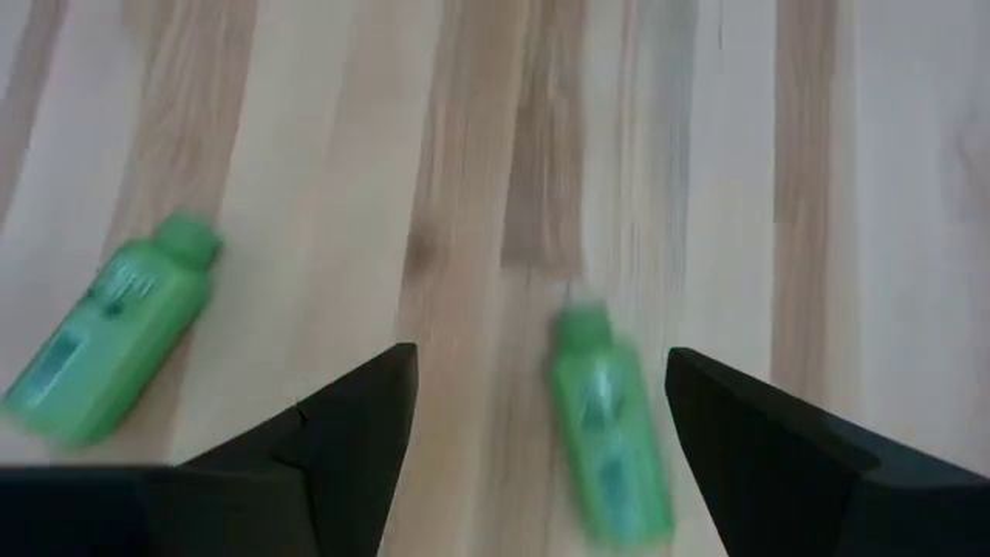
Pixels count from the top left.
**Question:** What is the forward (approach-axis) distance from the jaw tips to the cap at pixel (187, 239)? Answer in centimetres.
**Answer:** The cap at pixel (187, 239) is 10.1 centimetres ahead.

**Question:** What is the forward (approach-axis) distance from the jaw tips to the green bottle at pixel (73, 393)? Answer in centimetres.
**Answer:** The green bottle at pixel (73, 393) is 6.5 centimetres ahead.

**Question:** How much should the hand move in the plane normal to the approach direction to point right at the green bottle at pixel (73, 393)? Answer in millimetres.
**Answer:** The sideways and vertical offset from the gripper's axis to the green bottle at pixel (73, 393) is 170 millimetres left and 50 millimetres down.

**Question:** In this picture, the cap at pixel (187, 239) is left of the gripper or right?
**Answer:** For the cap at pixel (187, 239), it's left.

